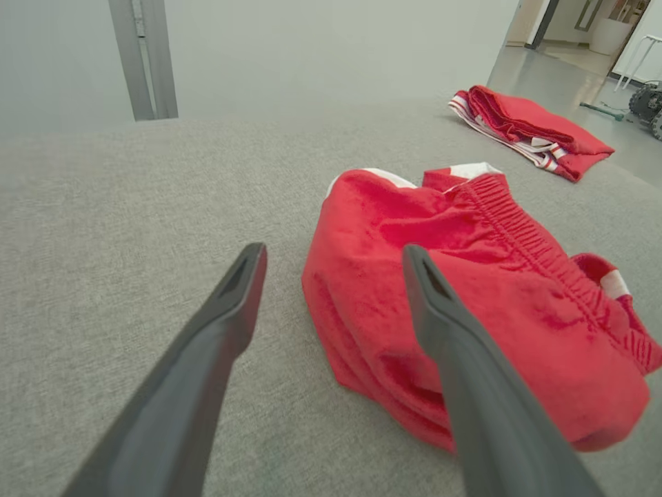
<question>I want to know how far the surface at (314, 293) is from the camera.</question>
<answer>roughly 6.4 in</answer>
<question>Tell me which of the surface at (442, 437) and the surface at (243, 307) sits nearer to the lens.</question>
<answer>the surface at (243, 307)</answer>
<question>quick q: the surface at (229, 229) farther from cam than the surface at (207, 399)?</question>
<answer>yep</answer>
<question>I'd like the distance from the camera to the surface at (494, 207).</question>
<answer>roughly 6.6 in</answer>
<question>Depth of the surface at (19, 426) from the viewer?</question>
<answer>roughly 5.1 in</answer>
<question>I'd like to know the distance between the surface at (207, 399) and the surface at (314, 293).</question>
<answer>roughly 3.9 in</answer>
<question>Compute the norm of the vector from the surface at (243, 307) to the surface at (442, 437).</question>
<answer>roughly 4.4 in</answer>
